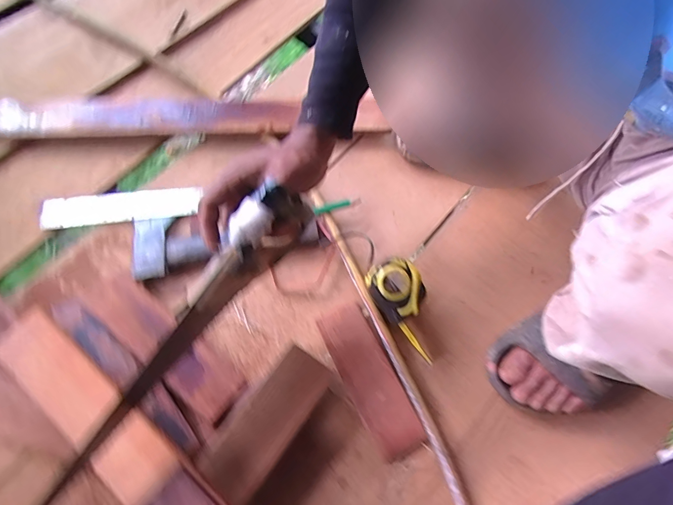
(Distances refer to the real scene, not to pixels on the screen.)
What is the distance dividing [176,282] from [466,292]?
0.414 metres

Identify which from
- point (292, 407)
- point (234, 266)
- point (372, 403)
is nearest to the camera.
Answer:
point (234, 266)

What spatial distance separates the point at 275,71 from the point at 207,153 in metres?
0.204

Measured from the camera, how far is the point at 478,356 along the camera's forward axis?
528 millimetres

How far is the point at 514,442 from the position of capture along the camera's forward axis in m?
0.497

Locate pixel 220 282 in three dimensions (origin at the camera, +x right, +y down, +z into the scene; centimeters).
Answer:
(-11.0, 2.8, 36.9)

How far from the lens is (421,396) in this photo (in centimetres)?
49.9

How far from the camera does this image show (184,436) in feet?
1.498

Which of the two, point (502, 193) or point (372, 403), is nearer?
point (372, 403)

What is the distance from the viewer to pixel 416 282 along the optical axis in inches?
20.49

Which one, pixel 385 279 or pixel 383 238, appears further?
pixel 383 238

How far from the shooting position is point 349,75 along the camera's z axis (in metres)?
0.385

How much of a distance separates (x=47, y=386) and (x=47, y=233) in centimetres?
25.0

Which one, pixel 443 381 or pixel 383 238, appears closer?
pixel 443 381

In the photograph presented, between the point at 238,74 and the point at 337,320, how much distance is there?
48.6cm

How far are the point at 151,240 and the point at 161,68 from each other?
33.9cm

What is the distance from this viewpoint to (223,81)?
69.8 cm

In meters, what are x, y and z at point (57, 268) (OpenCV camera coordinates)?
(-0.400, 0.024, 0.555)

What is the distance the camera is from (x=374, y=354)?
0.522m

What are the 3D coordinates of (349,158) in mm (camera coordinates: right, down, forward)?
(21, -150, 629)

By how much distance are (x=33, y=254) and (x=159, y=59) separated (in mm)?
388

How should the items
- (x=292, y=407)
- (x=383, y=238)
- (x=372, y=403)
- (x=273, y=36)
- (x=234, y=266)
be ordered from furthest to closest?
(x=273, y=36) → (x=383, y=238) → (x=372, y=403) → (x=292, y=407) → (x=234, y=266)

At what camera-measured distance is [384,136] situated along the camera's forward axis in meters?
0.644
